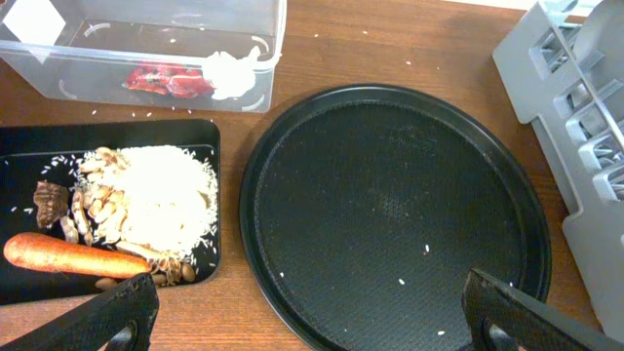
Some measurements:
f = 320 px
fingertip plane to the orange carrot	162 mm.
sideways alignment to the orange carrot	227 mm left.
